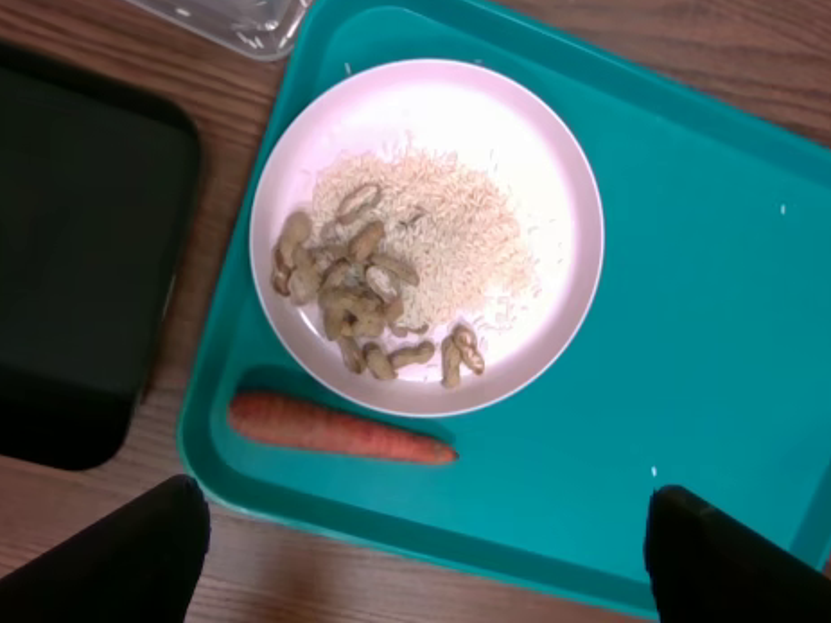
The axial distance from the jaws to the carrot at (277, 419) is 18 centimetres.
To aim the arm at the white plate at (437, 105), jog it 0 centimetres to the right and 3 centimetres up.
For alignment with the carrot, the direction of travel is left.
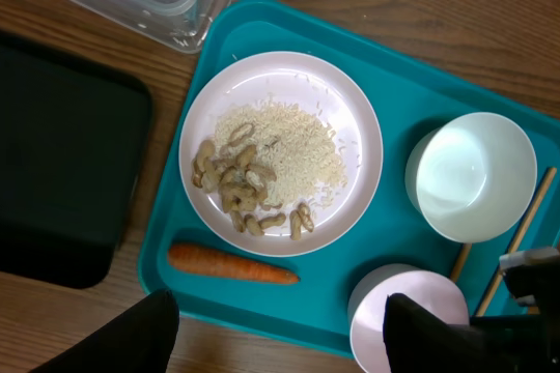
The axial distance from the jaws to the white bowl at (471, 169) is 25 centimetres.
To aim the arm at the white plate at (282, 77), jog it 0 centimetres to the right and 3 centimetres up.
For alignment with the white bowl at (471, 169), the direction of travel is right.
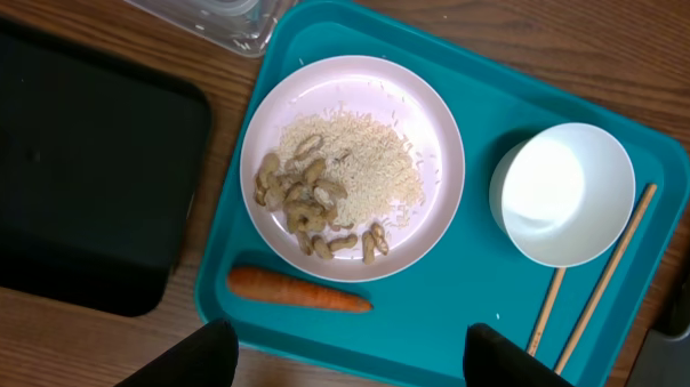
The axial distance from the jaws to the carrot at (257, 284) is 18 centimetres.
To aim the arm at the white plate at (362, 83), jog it 1 centimetre to the right and 3 centimetres up.
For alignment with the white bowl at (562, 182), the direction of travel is right.
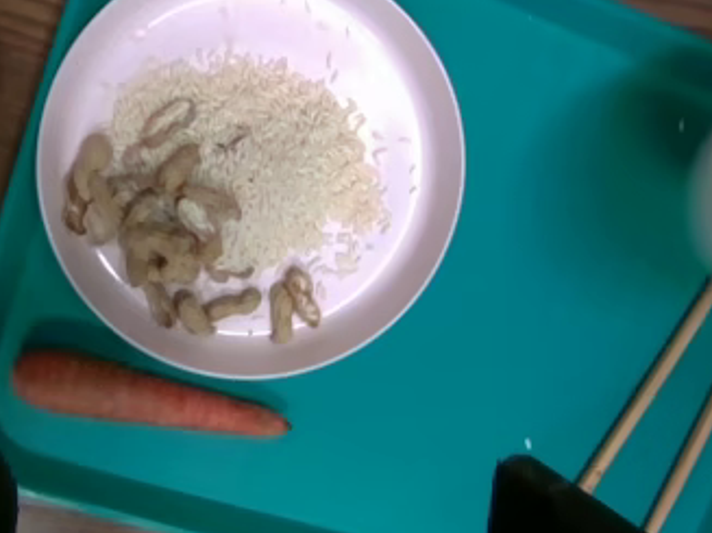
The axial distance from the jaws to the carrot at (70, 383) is 17 centimetres.
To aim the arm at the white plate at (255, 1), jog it 0 centimetres to the right and 3 centimetres up.
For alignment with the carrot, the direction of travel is left.
